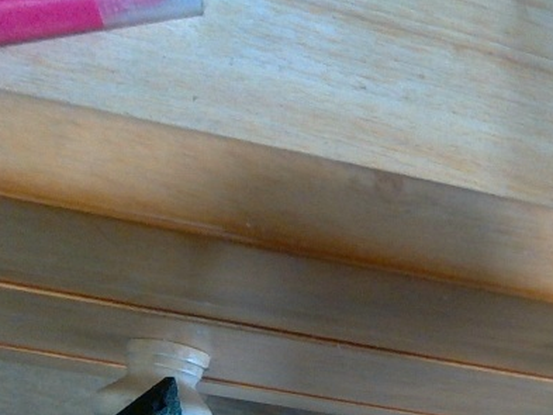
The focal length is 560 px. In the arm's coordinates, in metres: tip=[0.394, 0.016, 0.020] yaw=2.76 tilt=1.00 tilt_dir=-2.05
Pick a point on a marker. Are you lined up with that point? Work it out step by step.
Marker: pixel (38, 16)
Spot straight below the gripper: (399, 391)
Offset right in the image ≈ -0.106 m
Offset up in the image ≈ 0.124 m
Image right, in the arm's axes = (cos(yaw), sin(yaw)) = (cos(2.76), sin(2.76)) = (-0.928, 0.372)
Image up, in the arm's axes = (-sin(yaw), cos(yaw)) = (-0.372, -0.928)
Move = offset right × image right + offset up × image up = -0.106 × (-0.928, 0.372) + 0.124 × (-0.372, -0.928) = (0.052, -0.155) m
New position = tip + move = (0.394, 0.016) + (0.052, -0.155) = (0.446, -0.139) m
Distance to move = √(0.052² + (-0.155)²) = 0.163 m
Lined up (within 0.02 m)? 0.163 ≥ 0.02, so no
